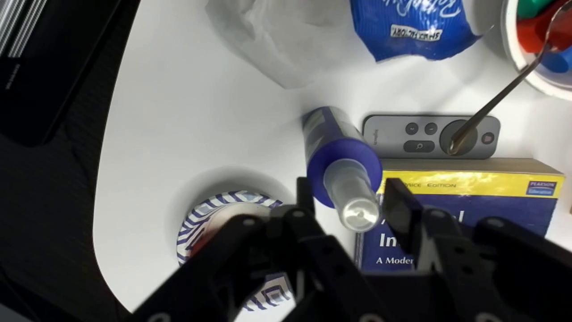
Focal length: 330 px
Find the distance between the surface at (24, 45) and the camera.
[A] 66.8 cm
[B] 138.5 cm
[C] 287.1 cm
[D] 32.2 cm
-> D
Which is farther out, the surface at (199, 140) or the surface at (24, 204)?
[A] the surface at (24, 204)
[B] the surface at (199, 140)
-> A
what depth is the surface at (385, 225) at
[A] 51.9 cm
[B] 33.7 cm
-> B
